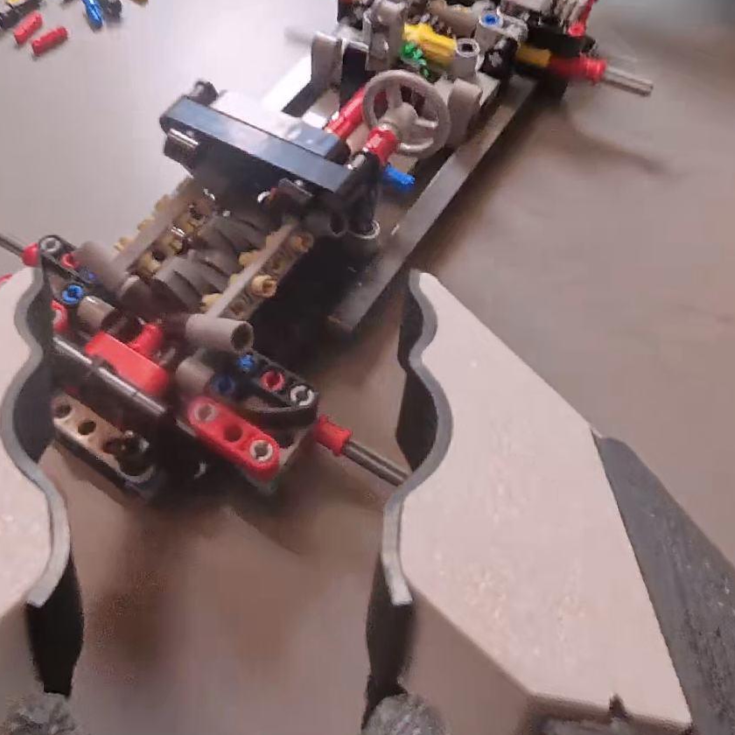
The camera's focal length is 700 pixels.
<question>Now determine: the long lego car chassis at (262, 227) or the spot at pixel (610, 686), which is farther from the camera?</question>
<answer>the long lego car chassis at (262, 227)</answer>
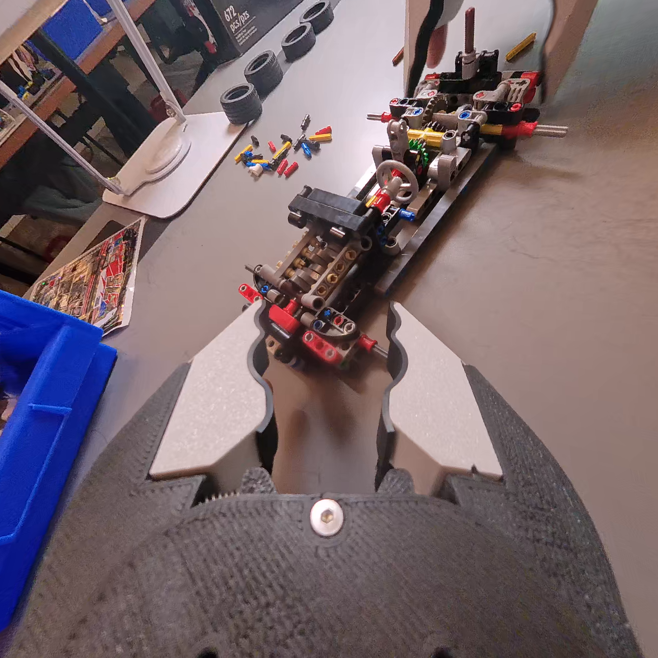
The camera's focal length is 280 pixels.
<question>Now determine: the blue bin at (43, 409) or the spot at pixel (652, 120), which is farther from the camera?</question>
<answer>the blue bin at (43, 409)</answer>
